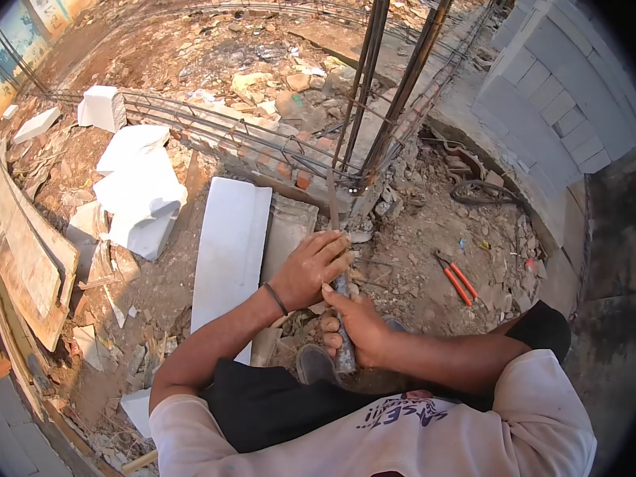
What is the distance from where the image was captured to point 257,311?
13.81 inches

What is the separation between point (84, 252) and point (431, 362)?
39.83 inches

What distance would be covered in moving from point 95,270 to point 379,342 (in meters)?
0.904

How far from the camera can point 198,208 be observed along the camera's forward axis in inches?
29.87

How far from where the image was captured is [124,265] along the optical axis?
64.5 cm

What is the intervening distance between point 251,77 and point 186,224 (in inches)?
26.73

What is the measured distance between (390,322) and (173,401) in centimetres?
57.0

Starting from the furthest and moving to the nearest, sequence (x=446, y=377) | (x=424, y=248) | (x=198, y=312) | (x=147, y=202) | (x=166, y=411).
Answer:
(x=424, y=248) > (x=198, y=312) > (x=147, y=202) > (x=446, y=377) > (x=166, y=411)

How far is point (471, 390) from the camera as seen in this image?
0.848 ft

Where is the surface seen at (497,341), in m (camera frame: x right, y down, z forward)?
(0.261, 0.143, 0.257)

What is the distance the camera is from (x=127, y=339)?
653 mm

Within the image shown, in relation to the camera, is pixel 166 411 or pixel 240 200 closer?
pixel 166 411

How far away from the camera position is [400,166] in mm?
873

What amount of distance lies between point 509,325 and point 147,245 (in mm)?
968

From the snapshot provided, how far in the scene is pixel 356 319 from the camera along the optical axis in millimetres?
299

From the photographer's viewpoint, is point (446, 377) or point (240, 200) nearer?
point (446, 377)

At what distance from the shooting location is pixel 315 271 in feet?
1.154

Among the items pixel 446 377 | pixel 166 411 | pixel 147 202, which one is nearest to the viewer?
pixel 166 411

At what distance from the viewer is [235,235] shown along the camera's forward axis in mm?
698

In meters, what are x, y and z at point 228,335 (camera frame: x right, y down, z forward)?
(-0.132, 0.146, 0.327)

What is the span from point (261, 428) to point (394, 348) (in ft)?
0.649

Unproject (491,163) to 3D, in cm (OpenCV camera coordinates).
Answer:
(73.4, -31.7, 80.2)

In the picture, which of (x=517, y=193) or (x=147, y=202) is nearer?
(x=147, y=202)
